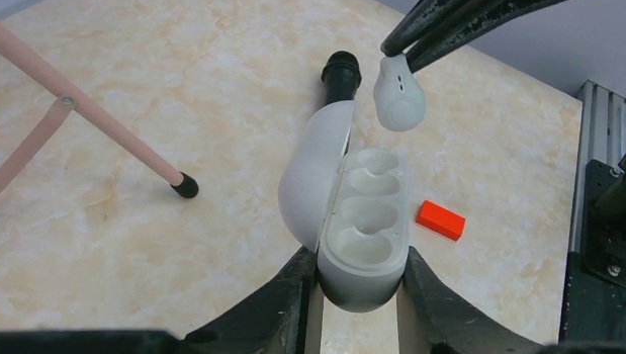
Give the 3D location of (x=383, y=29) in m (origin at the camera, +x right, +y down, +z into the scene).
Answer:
(0.114, -0.232, 0.695)

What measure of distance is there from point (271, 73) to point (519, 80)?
40.1 cm

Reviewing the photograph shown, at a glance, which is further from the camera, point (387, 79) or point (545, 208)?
point (545, 208)

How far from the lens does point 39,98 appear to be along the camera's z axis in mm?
484

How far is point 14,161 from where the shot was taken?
1.051 ft

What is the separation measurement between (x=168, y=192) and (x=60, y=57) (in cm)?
22.6

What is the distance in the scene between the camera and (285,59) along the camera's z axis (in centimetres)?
60.0

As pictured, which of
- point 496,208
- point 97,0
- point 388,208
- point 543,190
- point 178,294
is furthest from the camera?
point 97,0

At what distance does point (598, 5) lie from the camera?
25.29 inches

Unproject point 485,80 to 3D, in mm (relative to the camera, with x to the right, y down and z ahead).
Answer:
(270, -151, 665)

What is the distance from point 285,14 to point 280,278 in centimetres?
61.7

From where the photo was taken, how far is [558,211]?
1.700ft

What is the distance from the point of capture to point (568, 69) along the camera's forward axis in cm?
72.8

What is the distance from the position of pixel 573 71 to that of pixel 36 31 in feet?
2.597

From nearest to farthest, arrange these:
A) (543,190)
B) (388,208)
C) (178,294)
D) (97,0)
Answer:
(388,208) < (178,294) < (543,190) < (97,0)

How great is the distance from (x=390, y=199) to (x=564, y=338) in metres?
0.396

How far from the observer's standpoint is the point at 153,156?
1.252 feet

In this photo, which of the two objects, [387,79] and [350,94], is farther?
[350,94]

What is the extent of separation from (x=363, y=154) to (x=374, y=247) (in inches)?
1.34

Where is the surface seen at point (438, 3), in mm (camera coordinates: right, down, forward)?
(35, -47, 119)

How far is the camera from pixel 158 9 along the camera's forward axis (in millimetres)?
615

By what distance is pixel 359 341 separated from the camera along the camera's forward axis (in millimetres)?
377

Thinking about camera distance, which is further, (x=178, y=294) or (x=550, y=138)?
(x=550, y=138)
